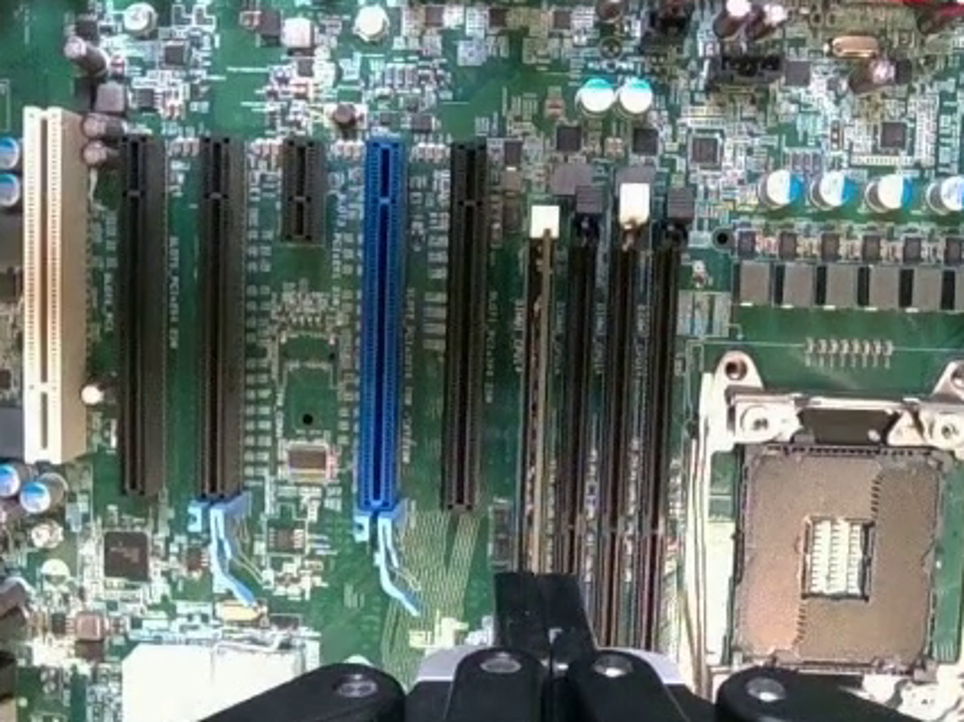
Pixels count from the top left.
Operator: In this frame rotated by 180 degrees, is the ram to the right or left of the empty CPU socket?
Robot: right
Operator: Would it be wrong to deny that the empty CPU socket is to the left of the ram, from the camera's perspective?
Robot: no
